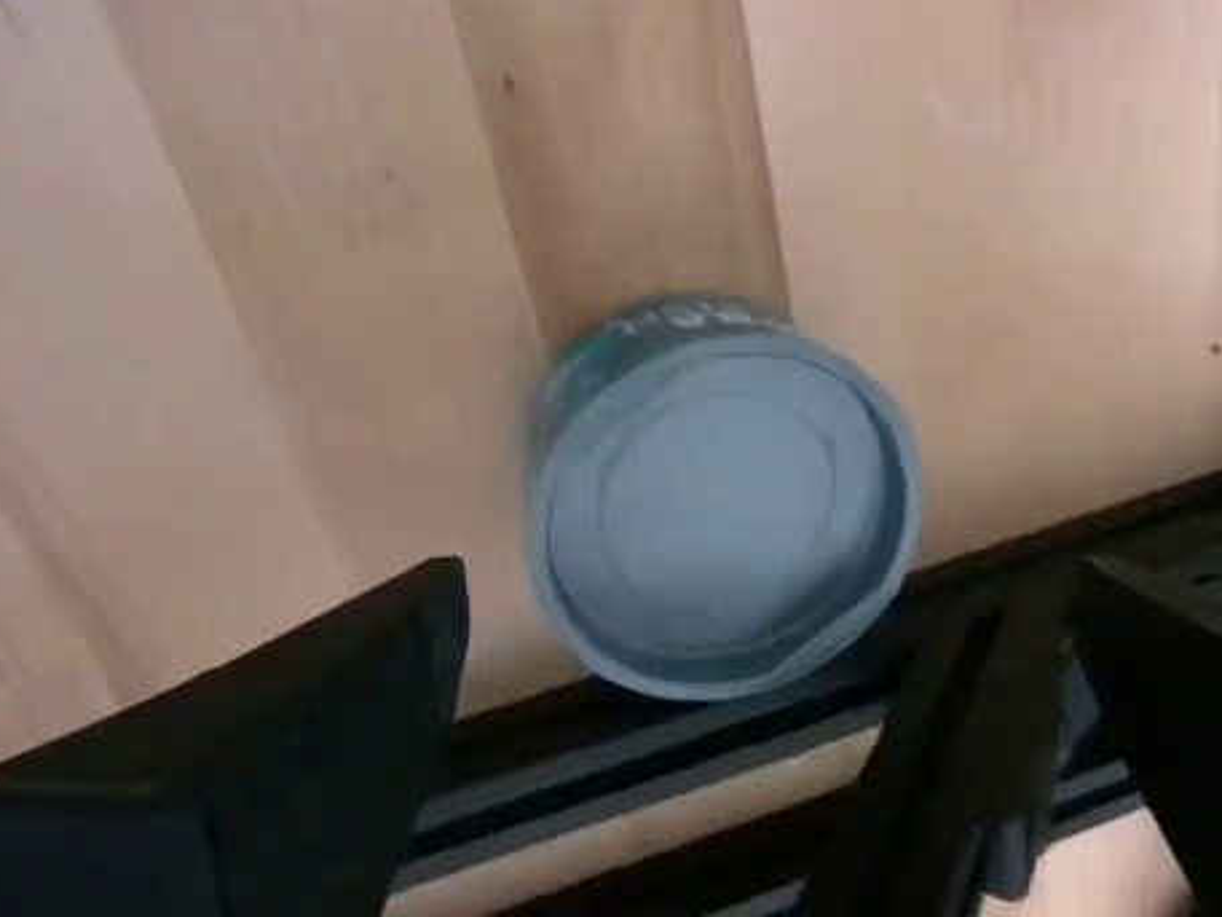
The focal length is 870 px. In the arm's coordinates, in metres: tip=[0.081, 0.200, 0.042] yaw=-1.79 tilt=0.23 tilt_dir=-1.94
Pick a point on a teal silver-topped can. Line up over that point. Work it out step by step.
Teal silver-topped can: at (722, 500)
Spot straight below the gripper: (732, 498)
Error right in the image: about -0.002 m
Error up in the image: about 0.000 m
Image right, in the arm's axes = (cos(yaw), sin(yaw)) = (cos(-1.79), sin(-1.79)) = (-0.217, -0.976)
Image up, in the arm's axes = (-sin(yaw), cos(yaw)) = (0.976, -0.217)
Move = error right * image right + error up * image up = -0.002 * (-0.217, -0.976) + 0.000 * (0.976, -0.217) = (0.000, 0.002) m
New position = tip + move = (0.081, 0.200) + (0.000, 0.002) = (0.081, 0.202) m
Distance to move = sqrt(0.000^2 + 0.002^2) = 0.002 m
Lined up already (within 0.02 m)? 0.002 < 0.02, so yes
